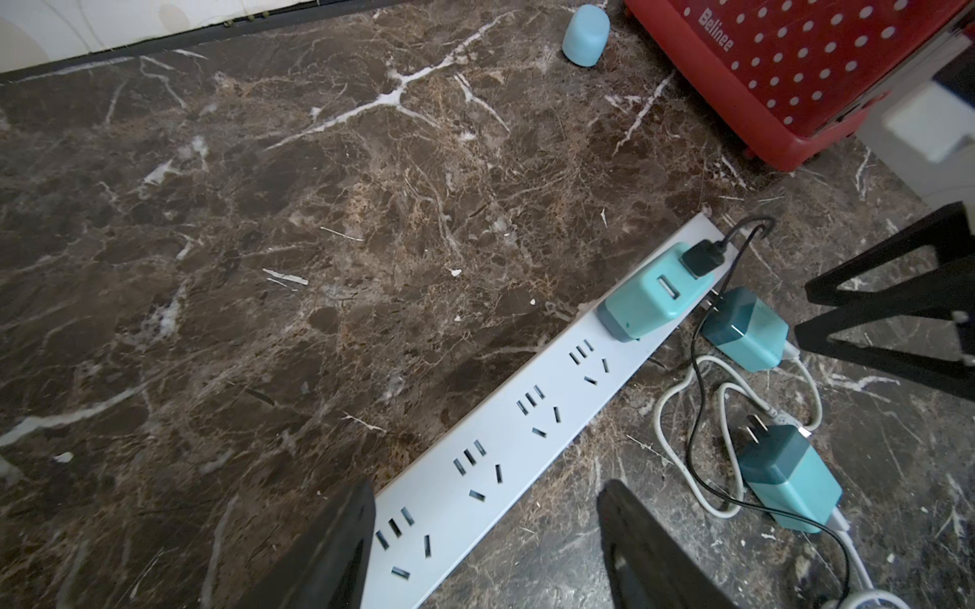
Up/down to aim the gripper at the teal charger located at <661, 290> (camera frame): Up.
the white power strip located at <455, 491> side relative to gripper (left/right): Left.
the teal charger located at <661, 290> lateral offset from jaws: 8.7 centimetres right.
the white power strip located at <455, 491> approach depth from fingertips: 4.2 centimetres.
